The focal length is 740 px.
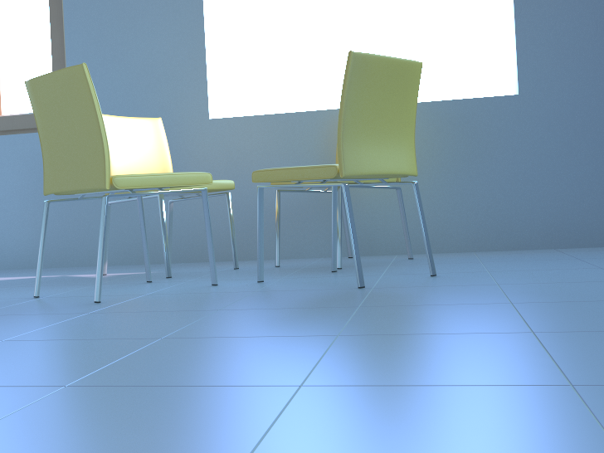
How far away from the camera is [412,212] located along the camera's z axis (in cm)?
348

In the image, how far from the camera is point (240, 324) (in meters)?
1.59

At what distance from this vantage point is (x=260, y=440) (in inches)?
31.1

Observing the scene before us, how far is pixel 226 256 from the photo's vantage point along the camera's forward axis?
3646mm

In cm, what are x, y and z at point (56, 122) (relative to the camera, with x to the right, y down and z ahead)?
(-76, -32, 225)

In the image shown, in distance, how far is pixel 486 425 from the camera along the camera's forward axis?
806 millimetres

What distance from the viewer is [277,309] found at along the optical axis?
5.95 feet

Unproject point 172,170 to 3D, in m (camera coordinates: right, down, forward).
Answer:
(-0.65, -0.28, 3.68)

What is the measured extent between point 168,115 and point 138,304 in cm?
181

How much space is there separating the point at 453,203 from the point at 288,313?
6.18ft

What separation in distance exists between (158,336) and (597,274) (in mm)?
1401

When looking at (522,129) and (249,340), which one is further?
(522,129)

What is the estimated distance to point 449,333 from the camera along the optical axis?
137 centimetres

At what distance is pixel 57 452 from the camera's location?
2.55 feet

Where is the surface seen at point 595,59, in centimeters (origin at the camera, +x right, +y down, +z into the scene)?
(131, -75, 331)

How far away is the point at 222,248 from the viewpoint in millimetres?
3649

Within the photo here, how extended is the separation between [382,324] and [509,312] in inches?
11.5

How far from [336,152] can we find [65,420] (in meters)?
2.58

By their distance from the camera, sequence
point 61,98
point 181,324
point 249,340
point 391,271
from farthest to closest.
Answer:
point 391,271 > point 61,98 > point 181,324 > point 249,340

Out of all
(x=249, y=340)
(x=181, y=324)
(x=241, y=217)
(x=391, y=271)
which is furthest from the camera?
(x=241, y=217)

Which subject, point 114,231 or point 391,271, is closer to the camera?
point 391,271

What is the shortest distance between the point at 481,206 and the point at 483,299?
169cm

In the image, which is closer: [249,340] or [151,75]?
[249,340]
